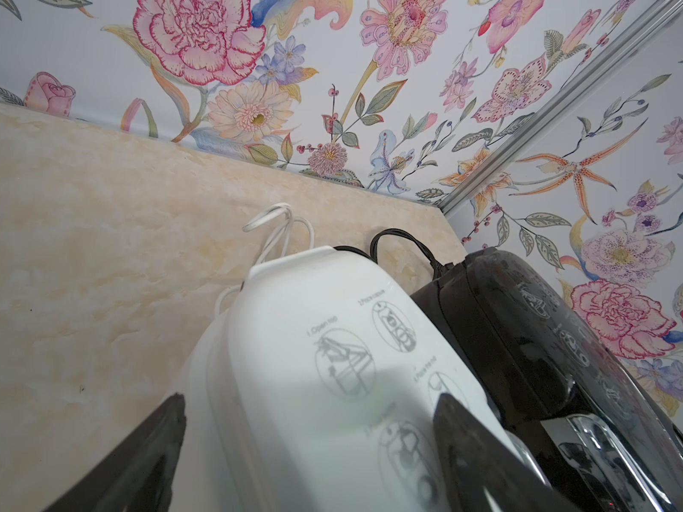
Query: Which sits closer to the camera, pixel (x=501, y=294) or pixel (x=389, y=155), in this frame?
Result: pixel (x=501, y=294)
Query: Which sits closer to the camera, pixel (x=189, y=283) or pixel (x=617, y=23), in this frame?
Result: pixel (x=189, y=283)
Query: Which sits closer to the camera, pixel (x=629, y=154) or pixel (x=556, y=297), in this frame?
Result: pixel (x=556, y=297)
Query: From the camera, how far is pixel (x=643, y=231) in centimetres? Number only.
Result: 63.0
